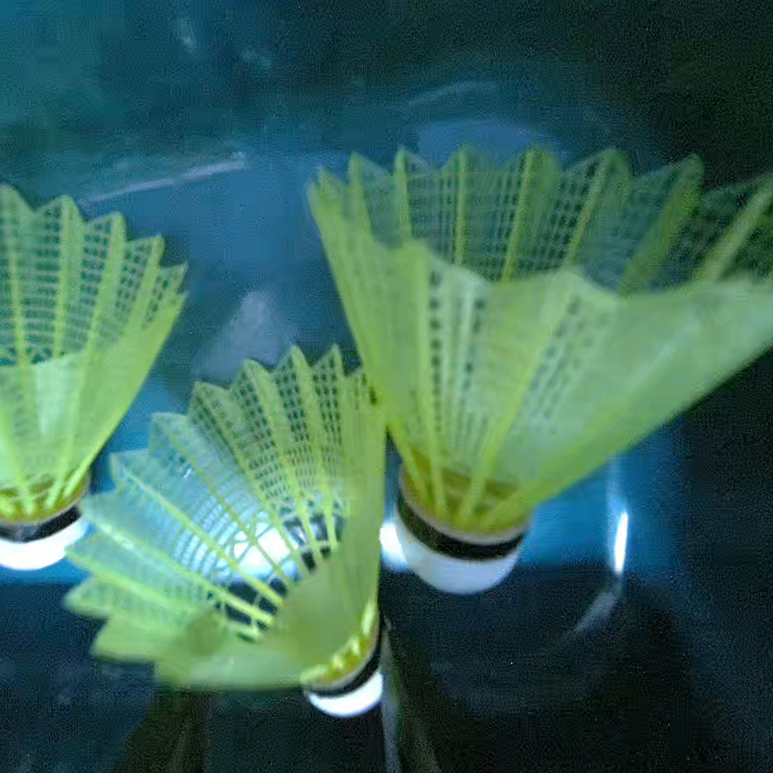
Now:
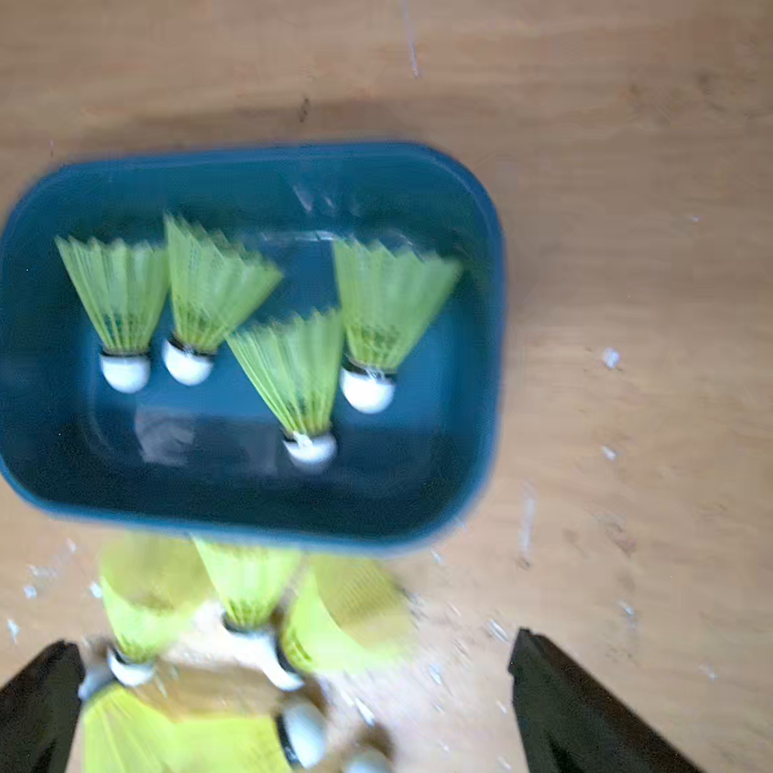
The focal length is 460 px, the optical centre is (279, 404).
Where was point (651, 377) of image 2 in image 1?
out of view
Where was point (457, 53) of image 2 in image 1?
out of view
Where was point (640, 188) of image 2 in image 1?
out of view
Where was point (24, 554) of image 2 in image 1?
out of view
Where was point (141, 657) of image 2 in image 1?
out of view
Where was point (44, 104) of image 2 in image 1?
out of view
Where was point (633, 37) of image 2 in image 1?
out of view
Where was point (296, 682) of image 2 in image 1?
out of view
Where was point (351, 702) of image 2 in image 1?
out of view
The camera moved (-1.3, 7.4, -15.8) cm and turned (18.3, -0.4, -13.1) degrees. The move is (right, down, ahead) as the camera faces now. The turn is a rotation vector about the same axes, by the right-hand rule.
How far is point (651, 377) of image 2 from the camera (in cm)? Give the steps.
Same point in image 1: out of view, so can't triangulate
Depth ~ 22.9 cm
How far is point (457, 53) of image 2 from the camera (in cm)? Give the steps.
Same point in image 1: out of view, so can't triangulate
Depth ~ 25.2 cm
